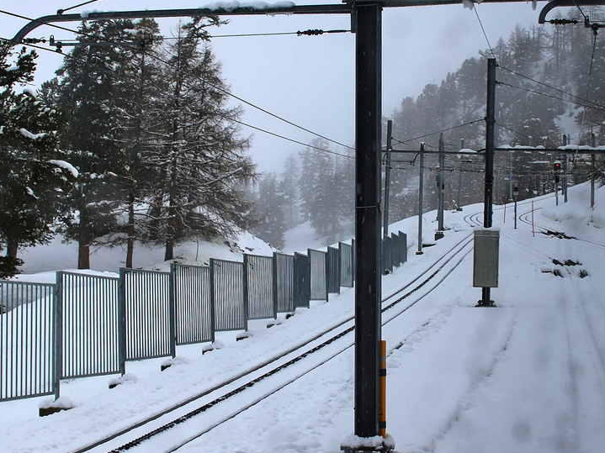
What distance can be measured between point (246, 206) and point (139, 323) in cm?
2895

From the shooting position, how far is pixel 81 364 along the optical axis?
1295 centimetres

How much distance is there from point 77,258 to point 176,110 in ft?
47.4

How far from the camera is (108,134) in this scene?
140 feet

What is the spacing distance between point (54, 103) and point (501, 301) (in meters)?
30.2

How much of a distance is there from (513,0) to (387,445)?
190 inches

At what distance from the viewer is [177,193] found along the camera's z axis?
41.5 metres

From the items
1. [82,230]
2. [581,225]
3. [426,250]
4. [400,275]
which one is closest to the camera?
[400,275]

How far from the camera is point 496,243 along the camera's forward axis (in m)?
22.6

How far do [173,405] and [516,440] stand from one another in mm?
4725

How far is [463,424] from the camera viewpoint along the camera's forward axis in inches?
390

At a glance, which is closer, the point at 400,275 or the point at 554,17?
the point at 554,17

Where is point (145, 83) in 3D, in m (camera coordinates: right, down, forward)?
(-8.71, -7.98, 42.70)

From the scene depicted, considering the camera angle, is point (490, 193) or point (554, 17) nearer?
point (554, 17)

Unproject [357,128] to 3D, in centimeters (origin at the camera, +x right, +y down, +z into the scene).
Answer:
(56, -103, 831)

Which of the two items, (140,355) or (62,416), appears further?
(140,355)

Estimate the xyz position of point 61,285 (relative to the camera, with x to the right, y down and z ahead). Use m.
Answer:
(-3.83, 0.95, 12.17)

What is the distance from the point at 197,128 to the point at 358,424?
3461cm

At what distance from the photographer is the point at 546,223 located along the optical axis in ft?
222

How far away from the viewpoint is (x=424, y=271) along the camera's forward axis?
36594mm

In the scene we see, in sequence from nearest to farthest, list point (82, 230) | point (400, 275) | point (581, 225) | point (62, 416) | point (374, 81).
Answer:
point (374, 81), point (62, 416), point (400, 275), point (82, 230), point (581, 225)

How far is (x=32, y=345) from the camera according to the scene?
37.6ft

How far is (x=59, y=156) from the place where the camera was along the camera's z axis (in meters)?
38.3
